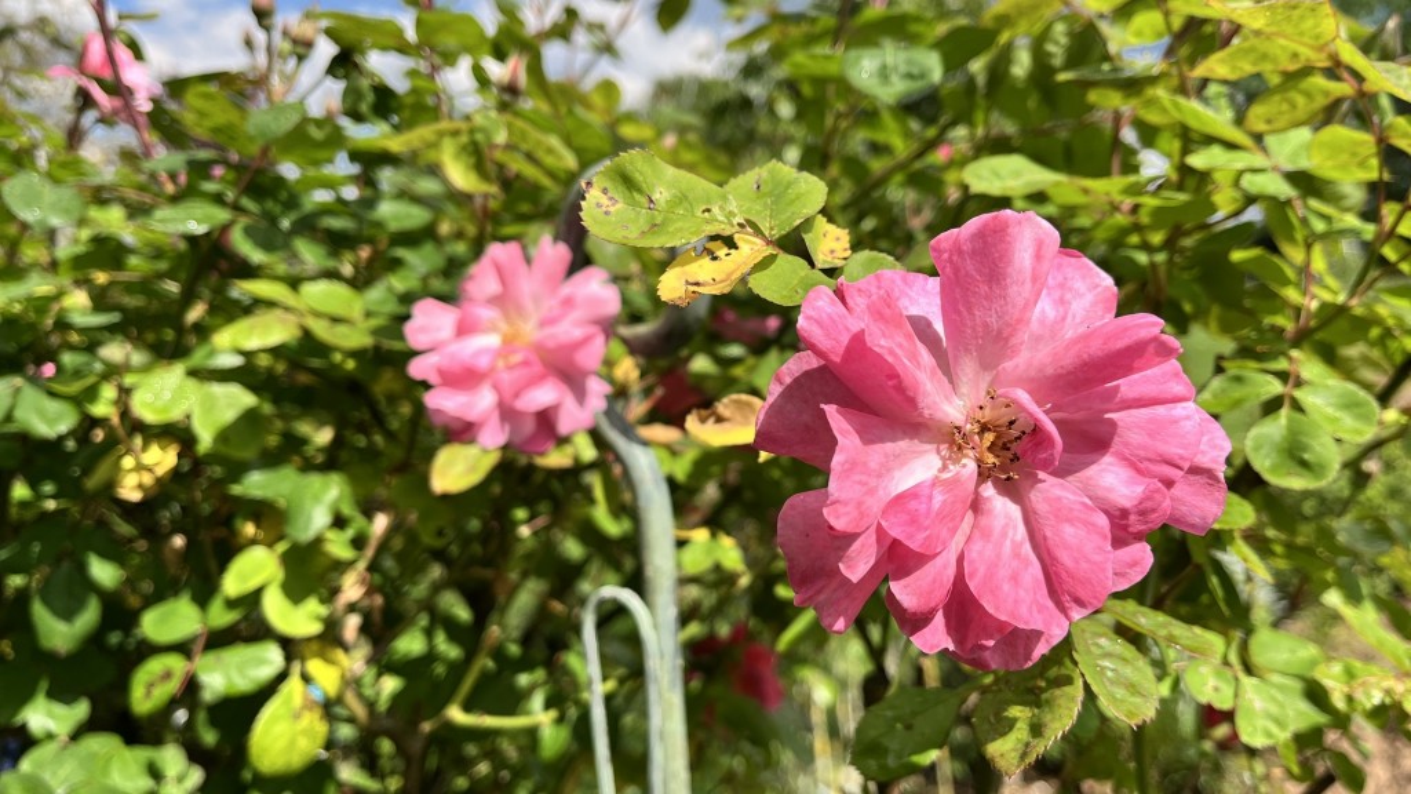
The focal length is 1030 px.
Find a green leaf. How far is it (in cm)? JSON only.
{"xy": [655, 204], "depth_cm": 18.9}
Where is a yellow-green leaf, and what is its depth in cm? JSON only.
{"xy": [710, 270], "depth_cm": 18.1}
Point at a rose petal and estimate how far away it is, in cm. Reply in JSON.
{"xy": [991, 291], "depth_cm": 17.4}
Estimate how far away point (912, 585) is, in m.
0.172
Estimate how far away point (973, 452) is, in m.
0.185
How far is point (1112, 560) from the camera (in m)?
0.170
